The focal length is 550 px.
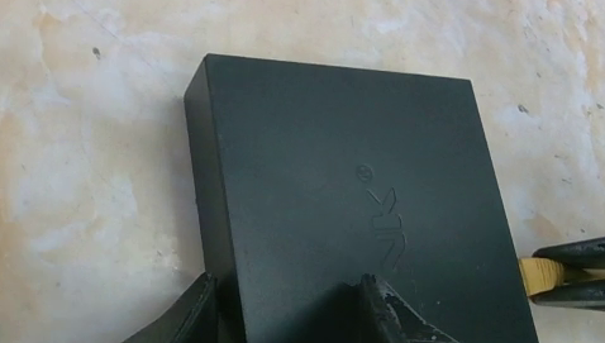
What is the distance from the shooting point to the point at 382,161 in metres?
0.168

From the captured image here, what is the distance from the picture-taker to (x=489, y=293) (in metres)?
0.167

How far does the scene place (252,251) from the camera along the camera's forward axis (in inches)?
5.53

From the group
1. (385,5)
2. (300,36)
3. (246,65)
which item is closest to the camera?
(246,65)

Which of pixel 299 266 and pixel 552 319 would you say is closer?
pixel 299 266

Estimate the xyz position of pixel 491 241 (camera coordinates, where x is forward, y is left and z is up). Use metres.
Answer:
(0.175, -0.061, -0.023)

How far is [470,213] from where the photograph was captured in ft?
0.576

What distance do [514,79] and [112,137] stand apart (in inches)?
7.16

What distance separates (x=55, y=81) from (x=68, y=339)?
0.075 m

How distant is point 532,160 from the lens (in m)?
0.241

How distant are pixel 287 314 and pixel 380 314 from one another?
0.034m

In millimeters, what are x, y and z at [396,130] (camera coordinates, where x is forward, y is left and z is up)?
(175, -30, 12)

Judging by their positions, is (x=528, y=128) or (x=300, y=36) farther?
(x=528, y=128)

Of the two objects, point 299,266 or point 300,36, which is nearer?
point 299,266

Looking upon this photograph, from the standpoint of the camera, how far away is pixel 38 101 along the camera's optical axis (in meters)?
0.156

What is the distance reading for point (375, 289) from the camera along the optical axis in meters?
0.129

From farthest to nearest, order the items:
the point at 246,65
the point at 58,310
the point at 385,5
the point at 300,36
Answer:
the point at 385,5 > the point at 300,36 > the point at 246,65 > the point at 58,310

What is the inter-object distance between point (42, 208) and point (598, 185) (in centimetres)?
23.5

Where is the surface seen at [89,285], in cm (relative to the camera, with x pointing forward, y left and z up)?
(14.4, 5.8, -3.1)

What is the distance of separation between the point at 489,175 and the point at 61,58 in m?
0.141

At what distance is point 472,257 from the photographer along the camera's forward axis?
0.169 metres

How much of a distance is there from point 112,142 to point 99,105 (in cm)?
1.2

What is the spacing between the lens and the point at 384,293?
130 millimetres
